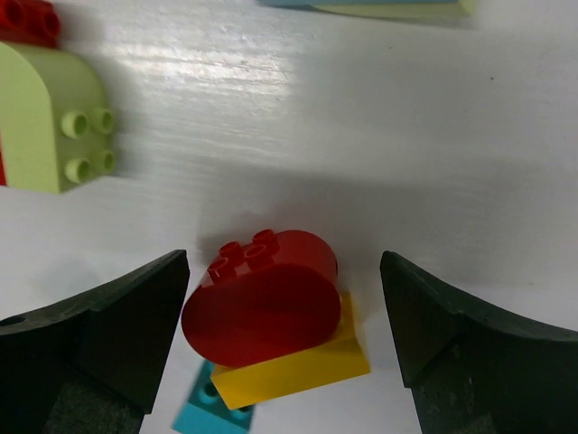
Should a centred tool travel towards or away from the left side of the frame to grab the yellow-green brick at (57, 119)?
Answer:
towards
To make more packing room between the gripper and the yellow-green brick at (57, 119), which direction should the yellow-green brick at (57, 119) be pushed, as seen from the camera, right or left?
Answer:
left
